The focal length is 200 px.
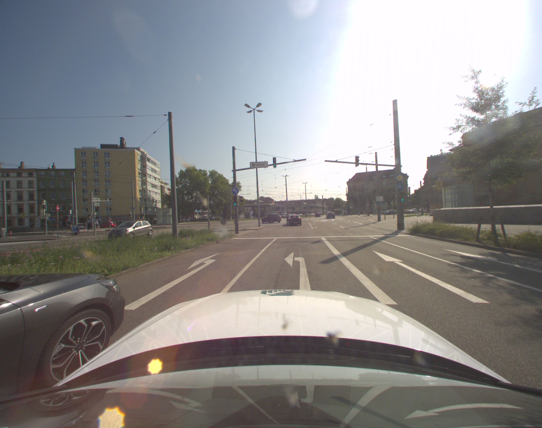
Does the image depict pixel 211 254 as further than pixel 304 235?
No

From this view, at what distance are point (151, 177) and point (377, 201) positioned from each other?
70.9 metres

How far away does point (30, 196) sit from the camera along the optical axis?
185ft

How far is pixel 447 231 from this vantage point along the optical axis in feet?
36.0

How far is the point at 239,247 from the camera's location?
9377 millimetres

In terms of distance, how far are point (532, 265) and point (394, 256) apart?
327cm

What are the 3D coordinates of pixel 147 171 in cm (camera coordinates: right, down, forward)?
(-4198, -1337, 6693)

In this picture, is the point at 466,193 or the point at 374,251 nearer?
the point at 374,251

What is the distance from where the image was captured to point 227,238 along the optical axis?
12839 mm

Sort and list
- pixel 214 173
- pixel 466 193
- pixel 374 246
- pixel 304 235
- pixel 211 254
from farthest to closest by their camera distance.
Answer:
pixel 214 173, pixel 466 193, pixel 304 235, pixel 374 246, pixel 211 254

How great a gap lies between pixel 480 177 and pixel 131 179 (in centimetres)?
7415

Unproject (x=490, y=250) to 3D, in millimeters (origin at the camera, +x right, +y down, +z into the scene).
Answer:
(8262, 1419, 7787)

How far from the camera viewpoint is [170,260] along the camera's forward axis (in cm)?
693

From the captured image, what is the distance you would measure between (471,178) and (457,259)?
4.99 metres

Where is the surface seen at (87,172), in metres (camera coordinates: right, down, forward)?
(-54.24, -11.42, 58.87)

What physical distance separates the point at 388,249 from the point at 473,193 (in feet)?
83.1

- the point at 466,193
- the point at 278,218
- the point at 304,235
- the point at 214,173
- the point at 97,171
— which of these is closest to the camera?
the point at 304,235

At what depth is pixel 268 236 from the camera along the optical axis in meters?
14.4

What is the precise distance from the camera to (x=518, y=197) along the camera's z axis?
1075 inches

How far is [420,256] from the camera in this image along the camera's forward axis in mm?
6905

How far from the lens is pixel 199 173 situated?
67759mm

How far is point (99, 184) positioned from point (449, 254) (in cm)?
7813

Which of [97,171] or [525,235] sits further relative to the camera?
[97,171]
